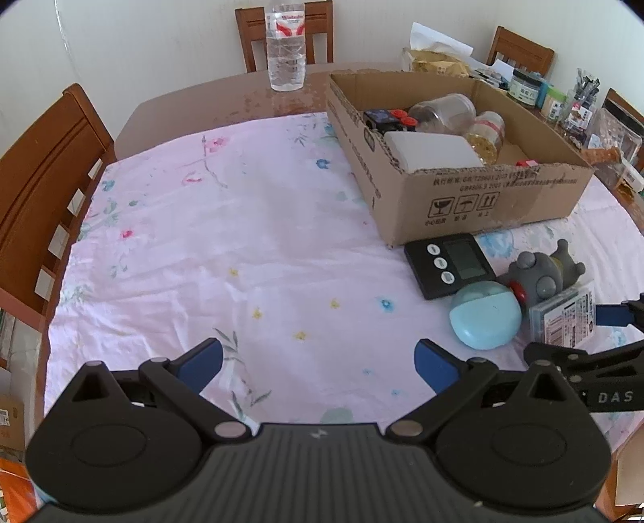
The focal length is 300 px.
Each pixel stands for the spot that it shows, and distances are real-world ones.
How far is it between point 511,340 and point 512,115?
0.317 meters

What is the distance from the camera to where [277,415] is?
0.537ft

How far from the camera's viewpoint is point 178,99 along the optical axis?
485 mm

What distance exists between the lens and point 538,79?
0.421 metres

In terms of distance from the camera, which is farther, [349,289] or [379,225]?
[379,225]

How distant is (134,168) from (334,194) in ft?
0.900

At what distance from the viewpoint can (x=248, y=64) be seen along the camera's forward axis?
95.5cm

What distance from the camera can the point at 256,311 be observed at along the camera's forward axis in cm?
20.6

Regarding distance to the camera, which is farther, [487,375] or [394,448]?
[487,375]

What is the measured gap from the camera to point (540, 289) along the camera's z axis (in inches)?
7.01

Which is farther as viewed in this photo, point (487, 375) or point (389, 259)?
point (389, 259)

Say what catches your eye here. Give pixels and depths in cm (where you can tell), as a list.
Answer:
- teal case (485, 318): 17.9 cm
- water bottle (286, 48)
- timer (447, 262): 22.3 cm

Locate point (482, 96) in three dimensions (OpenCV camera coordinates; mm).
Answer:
(252, -269, 353)

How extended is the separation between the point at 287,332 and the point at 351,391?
5.8 cm

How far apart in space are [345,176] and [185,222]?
0.546 ft

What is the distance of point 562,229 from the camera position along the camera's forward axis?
255 millimetres

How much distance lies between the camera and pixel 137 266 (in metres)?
0.232

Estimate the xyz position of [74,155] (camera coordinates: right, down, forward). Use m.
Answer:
(-0.406, -0.192, 0.346)
